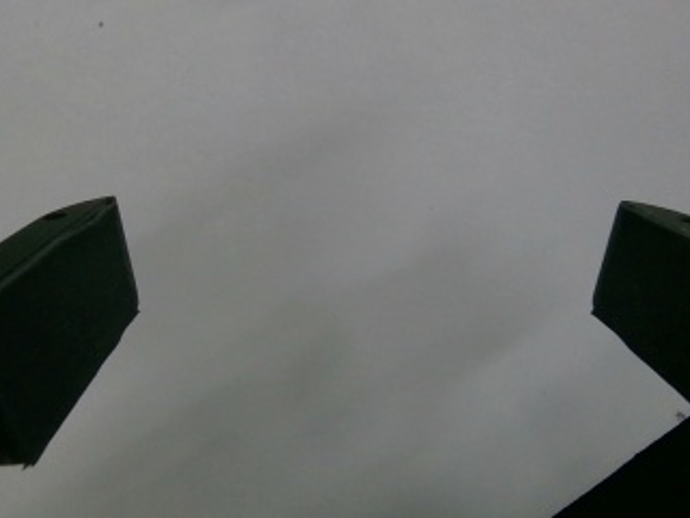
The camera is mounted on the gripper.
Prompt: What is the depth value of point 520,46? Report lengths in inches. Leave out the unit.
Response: 8

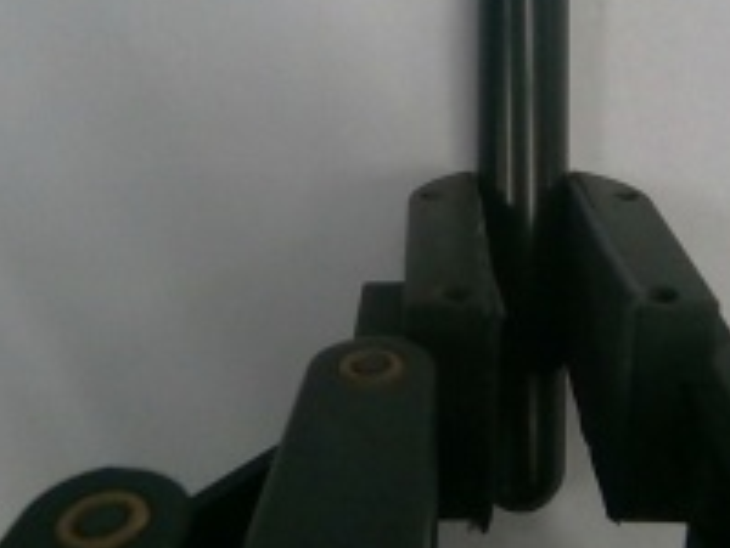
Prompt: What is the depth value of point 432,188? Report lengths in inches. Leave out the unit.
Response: 4

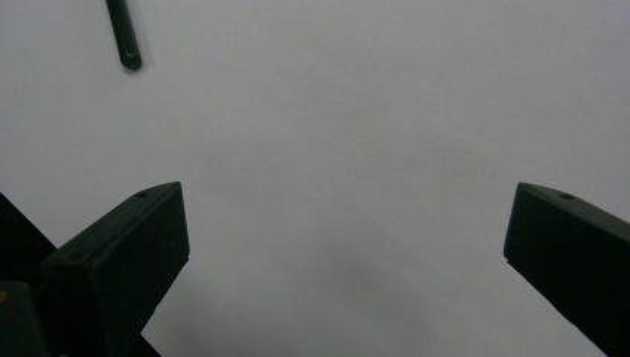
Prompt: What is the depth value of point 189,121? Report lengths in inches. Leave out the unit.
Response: 7

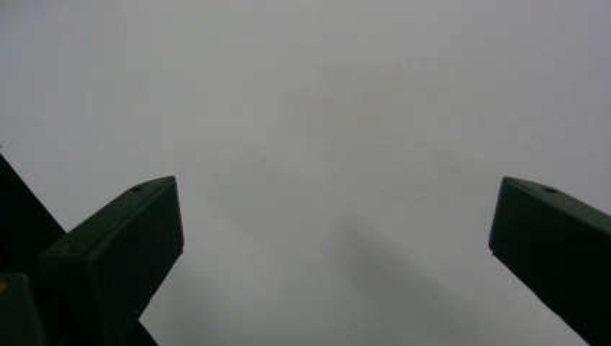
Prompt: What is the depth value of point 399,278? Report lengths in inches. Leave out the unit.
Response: 6

